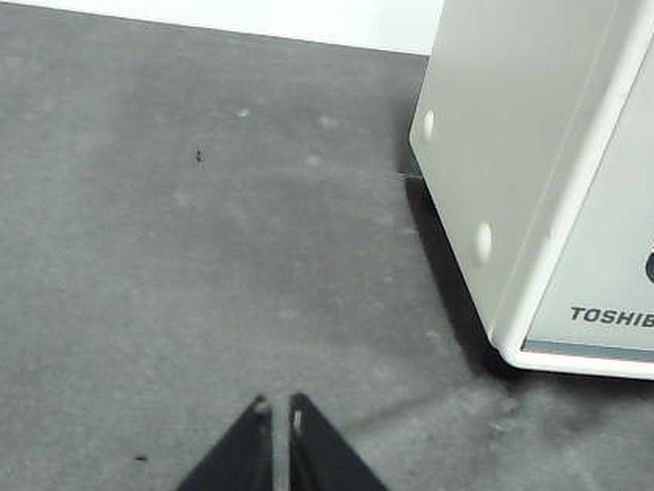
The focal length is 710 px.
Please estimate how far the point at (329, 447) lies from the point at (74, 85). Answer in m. 0.493
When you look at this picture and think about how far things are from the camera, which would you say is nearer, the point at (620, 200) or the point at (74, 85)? point at (620, 200)
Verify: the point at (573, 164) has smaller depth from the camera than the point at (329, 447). No
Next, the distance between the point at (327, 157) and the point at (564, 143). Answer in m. 0.256
